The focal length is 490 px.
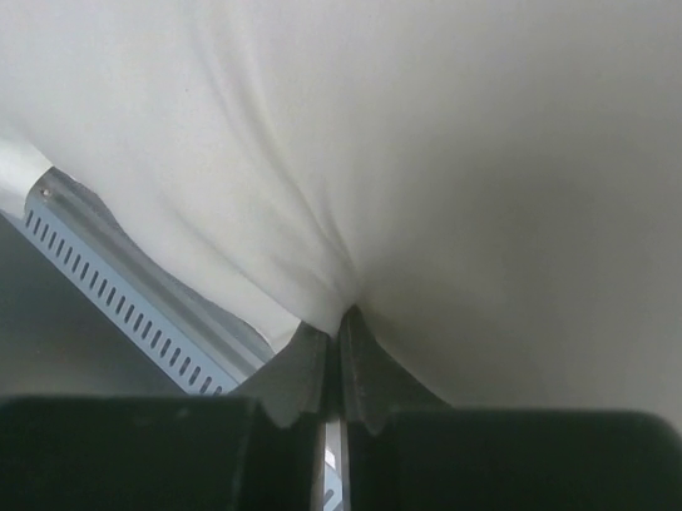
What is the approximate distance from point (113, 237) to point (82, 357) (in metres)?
0.112

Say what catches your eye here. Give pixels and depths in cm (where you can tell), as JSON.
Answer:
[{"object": "pillow", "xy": [436, 140]}, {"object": "slotted rail", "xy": [123, 291], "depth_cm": 38.5}]

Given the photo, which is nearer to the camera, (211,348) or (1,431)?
(1,431)

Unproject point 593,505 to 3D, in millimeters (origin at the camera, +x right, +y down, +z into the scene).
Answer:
(15, 15, 30)

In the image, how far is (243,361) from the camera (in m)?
0.346

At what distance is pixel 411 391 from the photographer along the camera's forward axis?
0.276ft

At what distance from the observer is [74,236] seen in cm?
40.1

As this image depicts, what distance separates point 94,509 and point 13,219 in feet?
1.600

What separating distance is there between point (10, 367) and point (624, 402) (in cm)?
49.5

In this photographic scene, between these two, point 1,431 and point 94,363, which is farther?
point 94,363

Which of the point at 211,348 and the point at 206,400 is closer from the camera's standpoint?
the point at 206,400

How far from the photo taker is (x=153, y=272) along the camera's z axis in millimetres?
371

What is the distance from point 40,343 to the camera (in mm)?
431

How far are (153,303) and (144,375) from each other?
0.060 metres

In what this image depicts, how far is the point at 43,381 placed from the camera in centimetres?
43.3

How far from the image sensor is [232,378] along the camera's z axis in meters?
0.351

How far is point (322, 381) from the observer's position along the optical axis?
0.287 ft

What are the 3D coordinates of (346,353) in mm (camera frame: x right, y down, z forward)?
(1, 21, 104)
